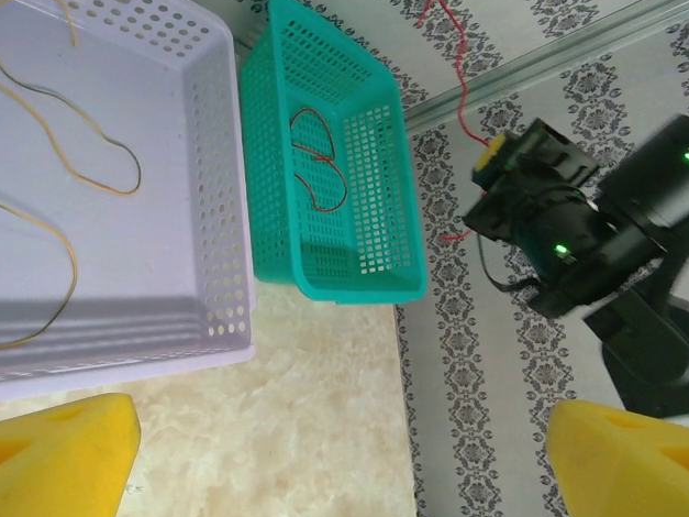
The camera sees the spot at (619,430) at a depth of 75 mm.
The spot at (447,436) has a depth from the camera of 723 mm.
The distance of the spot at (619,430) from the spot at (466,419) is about 690 mm.
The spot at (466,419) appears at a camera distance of 707 mm.
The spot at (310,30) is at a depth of 534 mm.
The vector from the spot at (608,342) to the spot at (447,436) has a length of 536 mm.
